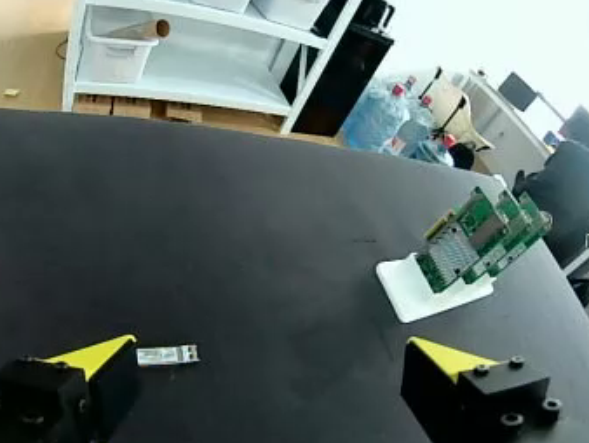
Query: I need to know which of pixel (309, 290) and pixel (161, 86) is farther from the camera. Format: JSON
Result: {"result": "pixel (161, 86)"}
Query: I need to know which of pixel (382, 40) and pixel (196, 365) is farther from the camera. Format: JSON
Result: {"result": "pixel (382, 40)"}
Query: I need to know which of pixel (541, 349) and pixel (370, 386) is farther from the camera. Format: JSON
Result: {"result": "pixel (541, 349)"}
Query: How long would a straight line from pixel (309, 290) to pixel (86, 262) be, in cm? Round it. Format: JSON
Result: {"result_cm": 21}
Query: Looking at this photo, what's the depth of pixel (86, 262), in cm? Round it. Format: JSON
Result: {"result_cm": 26}
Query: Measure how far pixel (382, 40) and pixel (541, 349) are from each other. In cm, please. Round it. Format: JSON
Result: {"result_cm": 171}
